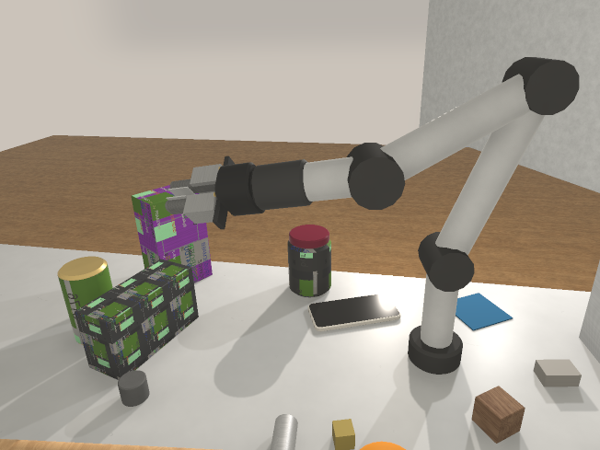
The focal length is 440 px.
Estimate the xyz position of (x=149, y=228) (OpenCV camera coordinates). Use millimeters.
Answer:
(-254, 6, 748)

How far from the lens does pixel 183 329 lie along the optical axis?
0.70 metres

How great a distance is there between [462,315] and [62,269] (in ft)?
2.03

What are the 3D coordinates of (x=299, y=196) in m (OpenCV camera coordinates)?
(0.000, -0.030, 0.459)

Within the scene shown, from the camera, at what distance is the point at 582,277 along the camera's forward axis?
2.32 metres

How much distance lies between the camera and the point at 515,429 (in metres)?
0.50

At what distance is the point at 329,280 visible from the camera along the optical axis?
77.9cm

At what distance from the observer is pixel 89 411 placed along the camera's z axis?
22.03 inches

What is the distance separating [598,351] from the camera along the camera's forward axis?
23.83 inches

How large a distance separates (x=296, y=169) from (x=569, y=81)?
0.29 m

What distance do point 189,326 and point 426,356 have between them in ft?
1.21

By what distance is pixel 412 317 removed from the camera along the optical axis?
713 mm

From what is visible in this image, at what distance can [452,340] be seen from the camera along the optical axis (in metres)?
0.61

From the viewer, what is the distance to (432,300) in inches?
22.38

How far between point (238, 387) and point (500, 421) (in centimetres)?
31.9

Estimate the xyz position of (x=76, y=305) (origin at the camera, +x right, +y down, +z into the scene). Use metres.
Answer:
(-0.320, 0.116, 0.640)
